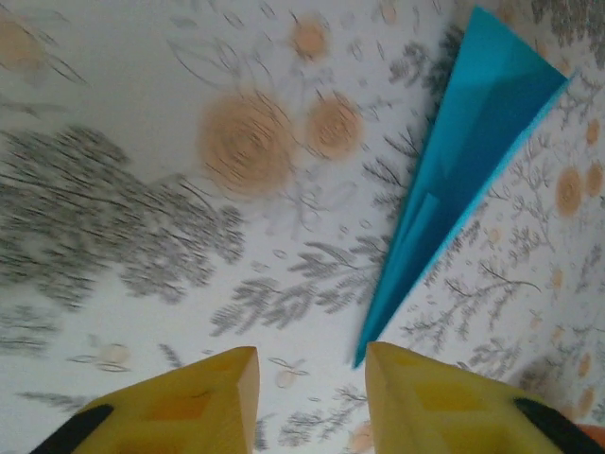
Prompt: Say how far the tool tip is from the paper plane at pixel (x=470, y=175). Answer in a sentence.
Response: The paper plane at pixel (x=470, y=175) sits 15.4 cm from the gripper's fingertips.

